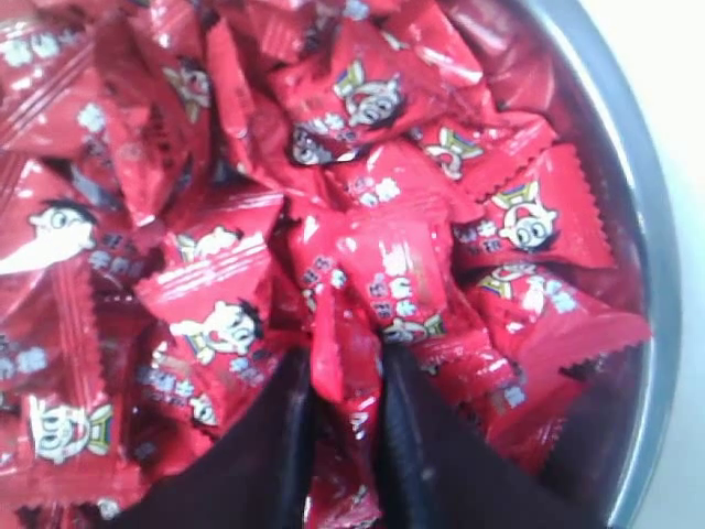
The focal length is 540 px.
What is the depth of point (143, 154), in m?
0.100
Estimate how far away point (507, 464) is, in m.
0.075
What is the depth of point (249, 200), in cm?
11.8
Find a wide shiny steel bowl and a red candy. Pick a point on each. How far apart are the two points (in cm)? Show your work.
Wide shiny steel bowl: pixel (606, 456), depth ≈ 13.2 cm
Red candy: pixel (542, 217), depth ≈ 12.4 cm
Offset across the image ≈ 6.0 cm
Depth offset = 13.2 - 12.4 = 0.8 cm
Total distance = sqrt(offset across the image^2 + depth offset^2) = sqrt(6.0^2 + 0.8^2) = 6.1 cm
